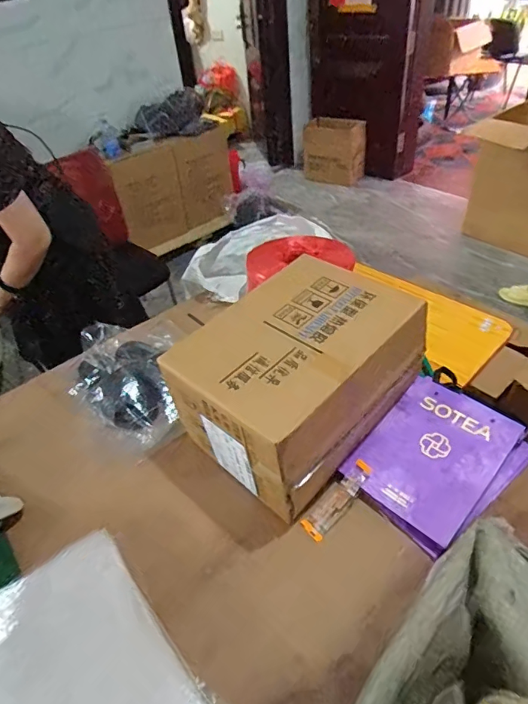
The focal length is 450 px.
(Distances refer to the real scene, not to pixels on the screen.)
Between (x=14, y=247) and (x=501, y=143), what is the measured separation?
198.9 cm

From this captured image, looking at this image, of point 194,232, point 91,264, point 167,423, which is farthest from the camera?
point 194,232

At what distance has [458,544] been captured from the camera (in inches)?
26.64

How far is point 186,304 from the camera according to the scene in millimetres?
1219

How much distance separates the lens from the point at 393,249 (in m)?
2.592

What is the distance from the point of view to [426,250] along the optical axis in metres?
2.535

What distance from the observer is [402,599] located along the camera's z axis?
679 millimetres

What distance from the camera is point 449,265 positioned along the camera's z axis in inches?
97.25

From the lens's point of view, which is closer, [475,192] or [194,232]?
[475,192]

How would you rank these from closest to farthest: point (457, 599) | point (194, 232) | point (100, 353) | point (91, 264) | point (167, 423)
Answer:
point (457, 599) → point (167, 423) → point (100, 353) → point (91, 264) → point (194, 232)

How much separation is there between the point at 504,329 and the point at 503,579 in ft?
2.021

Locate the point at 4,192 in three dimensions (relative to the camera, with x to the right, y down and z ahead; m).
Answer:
(-0.703, -0.431, 1.196)

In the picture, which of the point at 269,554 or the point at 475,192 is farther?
the point at 475,192

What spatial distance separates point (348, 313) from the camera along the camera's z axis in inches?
30.97

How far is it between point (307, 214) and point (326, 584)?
232.8cm

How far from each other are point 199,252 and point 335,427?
0.714 meters

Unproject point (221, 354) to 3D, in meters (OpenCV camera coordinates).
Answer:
(-0.070, 0.005, 0.736)

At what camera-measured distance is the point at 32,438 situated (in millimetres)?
972

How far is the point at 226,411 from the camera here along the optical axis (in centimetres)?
68.9

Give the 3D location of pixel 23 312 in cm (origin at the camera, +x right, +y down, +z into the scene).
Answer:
(-66.4, -10.9, 122.7)

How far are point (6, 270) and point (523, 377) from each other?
53.61 inches

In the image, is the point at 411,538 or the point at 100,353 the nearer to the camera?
the point at 411,538

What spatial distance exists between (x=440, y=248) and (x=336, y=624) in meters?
2.246
